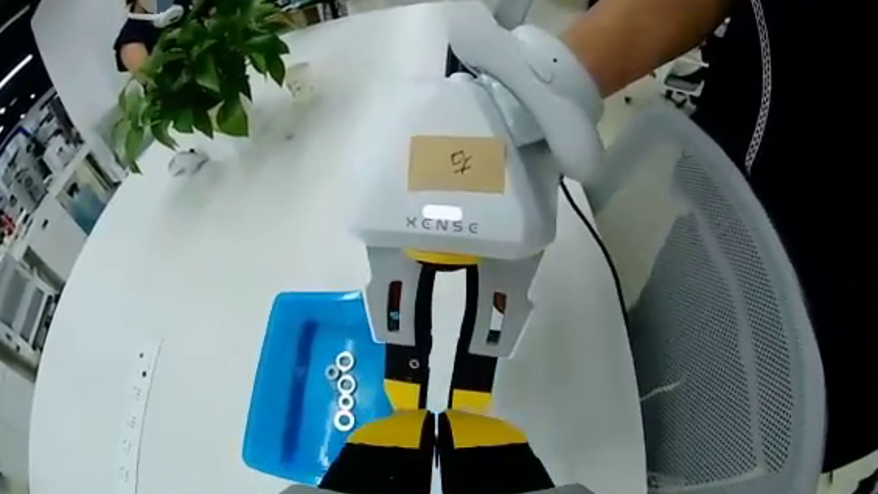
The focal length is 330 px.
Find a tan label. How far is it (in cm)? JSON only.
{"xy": [446, 163], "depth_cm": 8.3}
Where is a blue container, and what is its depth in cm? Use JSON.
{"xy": [294, 440], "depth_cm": 25.4}
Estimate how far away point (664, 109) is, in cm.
27.0
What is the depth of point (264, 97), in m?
0.720
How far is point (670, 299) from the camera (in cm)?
29.2
